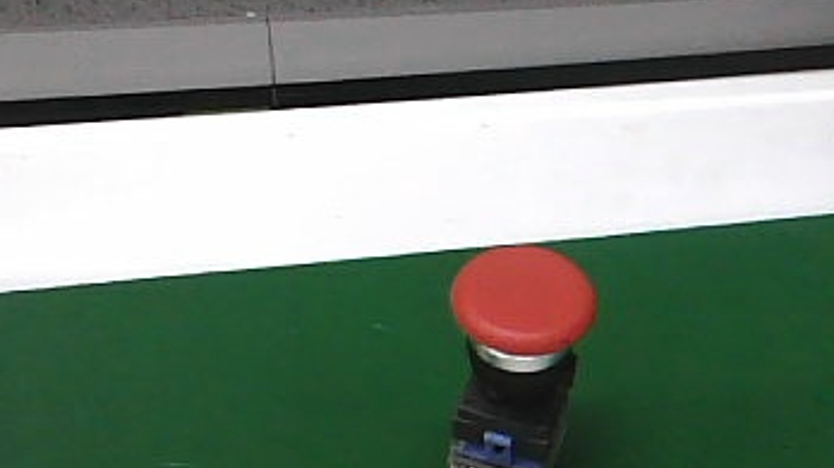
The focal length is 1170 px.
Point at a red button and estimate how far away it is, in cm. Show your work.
Position in the image: (526, 303)
Edges: (451, 301), (595, 301)
Apparent span = 595 - 451 = 144 px
Physical span ≈ 3.7 cm
Depth = focal length × physical span / apparent span = 1170 × 3.7 / 144 = 30.1 cm
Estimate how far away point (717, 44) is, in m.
0.605
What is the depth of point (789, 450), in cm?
36.8
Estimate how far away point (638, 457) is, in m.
0.366
